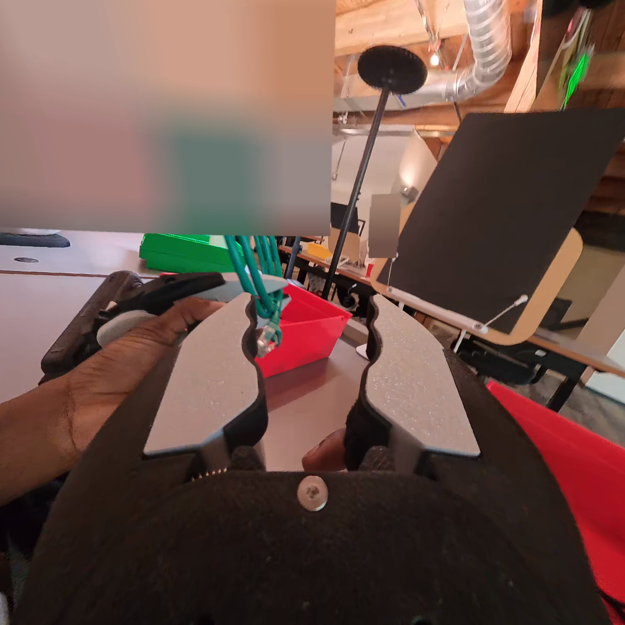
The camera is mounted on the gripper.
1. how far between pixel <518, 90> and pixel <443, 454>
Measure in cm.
I get 331.5 cm.
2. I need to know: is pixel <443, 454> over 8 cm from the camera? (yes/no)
No.
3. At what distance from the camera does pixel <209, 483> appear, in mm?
Around 51 mm.
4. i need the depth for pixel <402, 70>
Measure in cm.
145.1 cm.
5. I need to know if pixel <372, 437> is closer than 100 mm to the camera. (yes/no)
Yes.
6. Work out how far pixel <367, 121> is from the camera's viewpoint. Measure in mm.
4567 mm.
